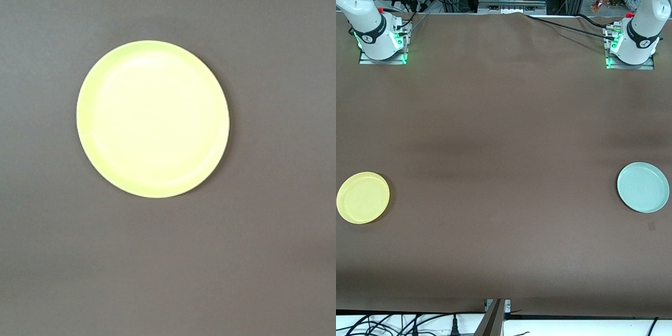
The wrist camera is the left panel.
the yellow plate at pixel x=154, y=117, width
Tell me briefly. 18.6 cm wide.
